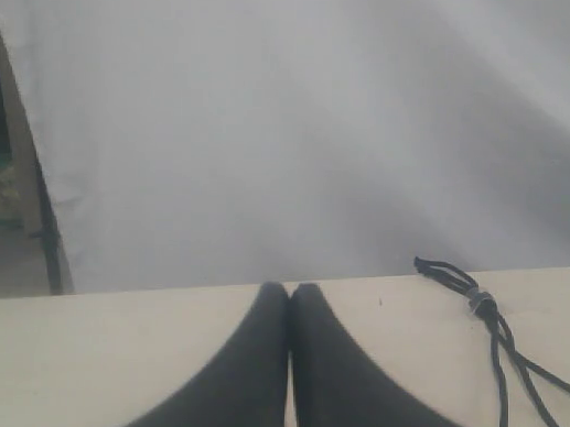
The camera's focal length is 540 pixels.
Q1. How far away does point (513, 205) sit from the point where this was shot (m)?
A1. 0.853 meters

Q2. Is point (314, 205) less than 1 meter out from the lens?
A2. Yes

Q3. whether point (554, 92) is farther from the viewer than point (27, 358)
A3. Yes

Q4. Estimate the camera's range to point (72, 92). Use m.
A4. 0.833 meters

